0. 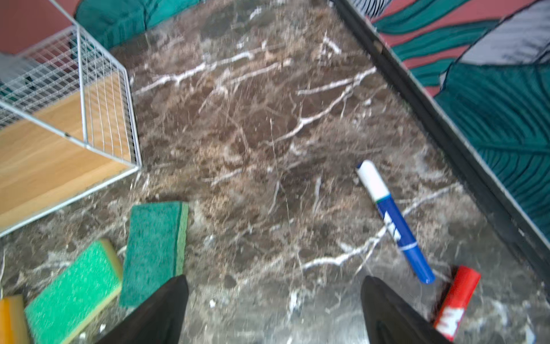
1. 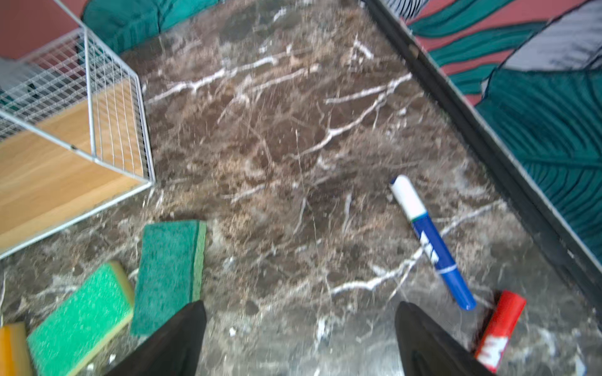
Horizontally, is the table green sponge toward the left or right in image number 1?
Left
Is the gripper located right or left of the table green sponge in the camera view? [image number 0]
Right
